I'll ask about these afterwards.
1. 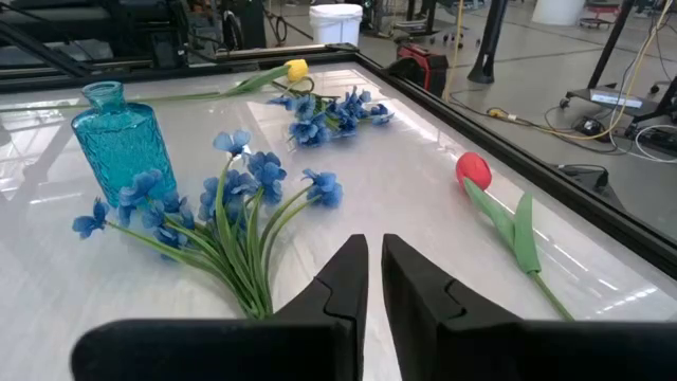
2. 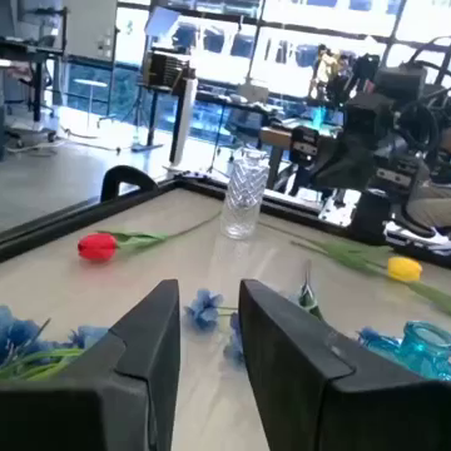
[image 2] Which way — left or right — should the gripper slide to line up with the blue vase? right
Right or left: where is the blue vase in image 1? left
